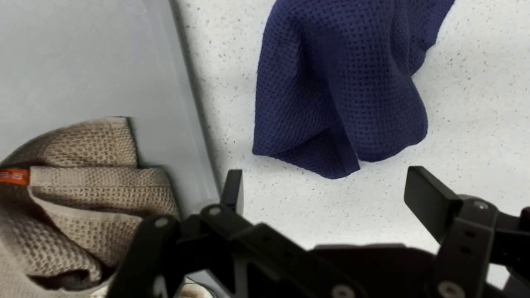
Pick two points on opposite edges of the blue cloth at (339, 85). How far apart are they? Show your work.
True span ≈ 12.8 cm
Edge pixels: (257, 80), (416, 90)
Span in pixels = sqrt((416 - 257)^2 + (90 - 80)^2) = 159 px
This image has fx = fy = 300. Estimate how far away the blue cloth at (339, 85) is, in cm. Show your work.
Distance = focal length * true span / span in pixels = 300 * 12.8 / 159 = 24.2 cm
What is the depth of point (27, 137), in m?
0.26
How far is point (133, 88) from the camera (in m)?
0.25
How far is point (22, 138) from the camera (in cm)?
25.6
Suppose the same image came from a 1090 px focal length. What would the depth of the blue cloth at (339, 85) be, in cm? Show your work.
Distance = focal length * true span / span in pixels = 1090 * 12.8 / 159 = 87.7 cm
